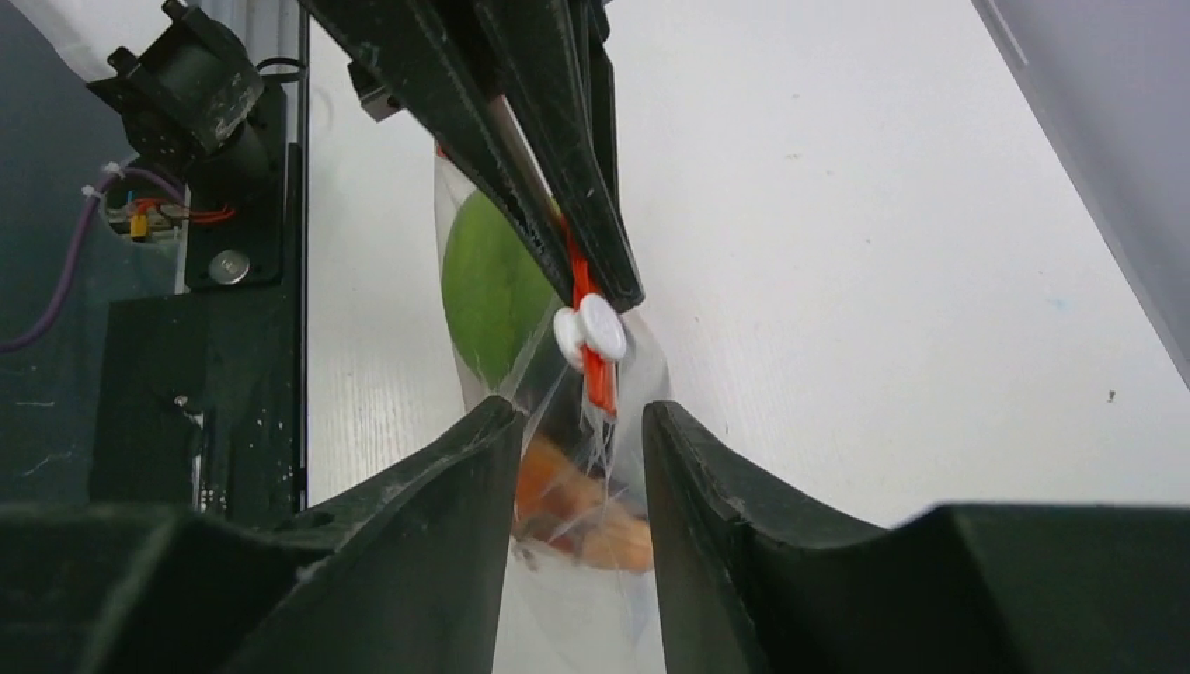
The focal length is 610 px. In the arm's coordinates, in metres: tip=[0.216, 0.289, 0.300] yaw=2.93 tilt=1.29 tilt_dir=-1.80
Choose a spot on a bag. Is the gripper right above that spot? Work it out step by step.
Bag: pixel (580, 625)
Going straight down, the gripper lands at: (554, 531)
Offset right in the image ≈ 0.019 m
Offset up in the image ≈ -0.058 m
Image right, in the arm's axes = (cos(yaw), sin(yaw)) = (cos(2.93), sin(2.93)) = (-0.978, 0.210)
Image up, in the arm's axes = (-sin(yaw), cos(yaw)) = (-0.210, -0.978)
Move = offset right · image right + offset up · image up = 0.019 · (-0.978, 0.210) + (-0.058) · (-0.210, -0.978) = (-0.006, 0.061) m
New position = tip + move = (0.216, 0.289) + (-0.006, 0.061) = (0.210, 0.350) m
Distance to move = √((-0.006)² + 0.061²) = 0.061 m
Lined up (within 0.02 m)? 0.061 ≥ 0.02, so no
